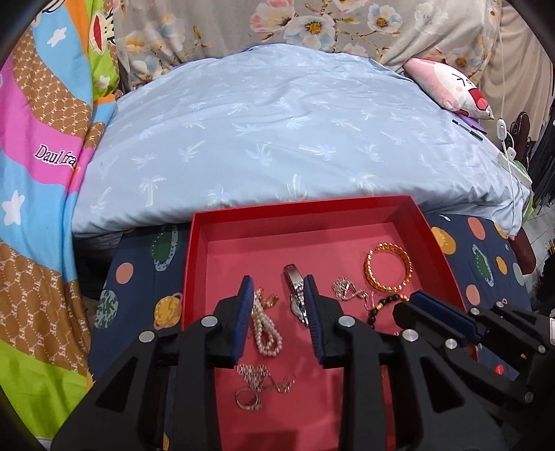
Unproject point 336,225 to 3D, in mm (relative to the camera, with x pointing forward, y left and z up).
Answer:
(237, -66, 0)

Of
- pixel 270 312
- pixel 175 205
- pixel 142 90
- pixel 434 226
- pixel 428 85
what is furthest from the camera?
pixel 428 85

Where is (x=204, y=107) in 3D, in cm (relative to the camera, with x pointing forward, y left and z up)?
(37.2, 15.1, 24.2)

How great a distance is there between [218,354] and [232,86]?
57.5 centimetres

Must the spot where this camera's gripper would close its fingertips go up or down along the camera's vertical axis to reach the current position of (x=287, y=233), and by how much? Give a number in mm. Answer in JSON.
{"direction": "up", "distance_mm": 26}

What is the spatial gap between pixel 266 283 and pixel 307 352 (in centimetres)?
7.8

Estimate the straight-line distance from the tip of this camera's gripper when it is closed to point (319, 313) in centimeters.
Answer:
4.8

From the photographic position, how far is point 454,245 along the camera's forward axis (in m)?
0.225

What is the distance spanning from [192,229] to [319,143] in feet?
0.688

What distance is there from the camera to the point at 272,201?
22.4cm

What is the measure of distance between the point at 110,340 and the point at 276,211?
23.8 cm

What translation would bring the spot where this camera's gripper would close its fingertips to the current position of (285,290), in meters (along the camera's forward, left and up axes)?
(0.069, -0.008, -0.027)

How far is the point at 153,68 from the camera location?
2.027ft

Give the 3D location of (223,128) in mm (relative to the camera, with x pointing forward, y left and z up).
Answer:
(312, 87, 157)

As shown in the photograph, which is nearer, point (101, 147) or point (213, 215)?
point (213, 215)

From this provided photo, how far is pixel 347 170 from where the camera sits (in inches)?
9.90

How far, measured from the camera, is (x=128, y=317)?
0.578 feet

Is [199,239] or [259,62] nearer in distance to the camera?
[199,239]

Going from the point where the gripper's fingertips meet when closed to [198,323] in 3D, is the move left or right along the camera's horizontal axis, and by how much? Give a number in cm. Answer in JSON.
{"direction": "left", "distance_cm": 3.2}

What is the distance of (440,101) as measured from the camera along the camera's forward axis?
0.534 metres

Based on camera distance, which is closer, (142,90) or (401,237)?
(401,237)

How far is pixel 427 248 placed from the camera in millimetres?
188

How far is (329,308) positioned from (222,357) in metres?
0.051

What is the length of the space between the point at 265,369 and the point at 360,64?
3.342 ft

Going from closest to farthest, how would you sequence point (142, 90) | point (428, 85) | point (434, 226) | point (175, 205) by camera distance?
point (175, 205) → point (434, 226) → point (142, 90) → point (428, 85)

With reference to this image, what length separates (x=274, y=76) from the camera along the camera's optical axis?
1.693ft

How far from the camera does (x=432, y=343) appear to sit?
7.7 cm
